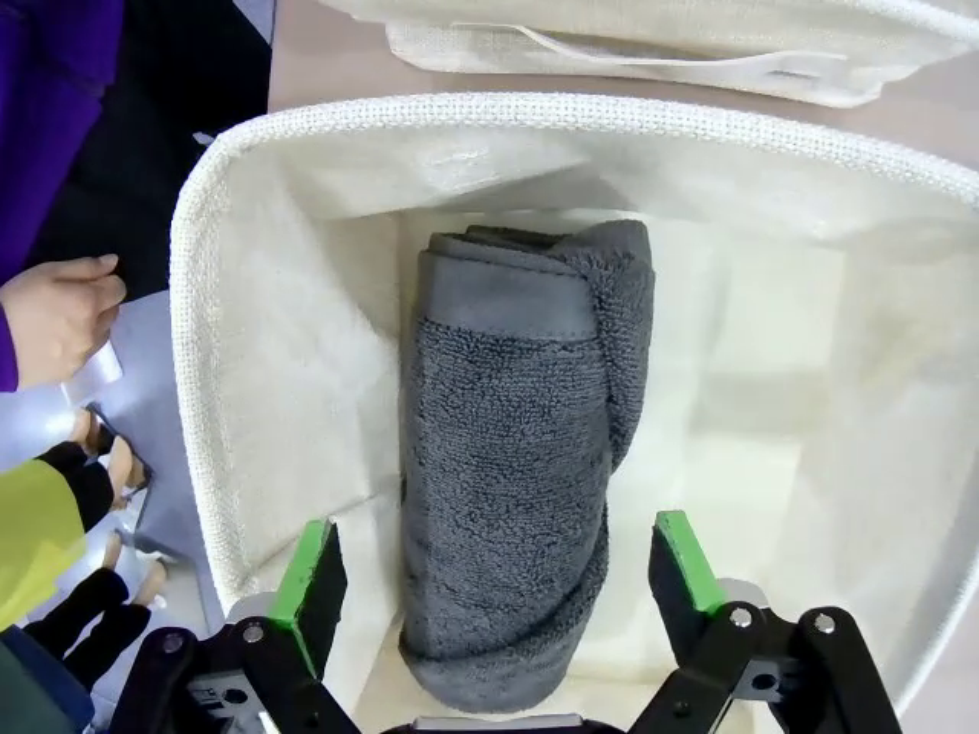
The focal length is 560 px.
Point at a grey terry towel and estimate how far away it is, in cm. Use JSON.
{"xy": [525, 389], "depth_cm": 17.2}
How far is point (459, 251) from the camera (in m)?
0.168
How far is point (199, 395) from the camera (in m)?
0.134
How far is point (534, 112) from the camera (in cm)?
9.5
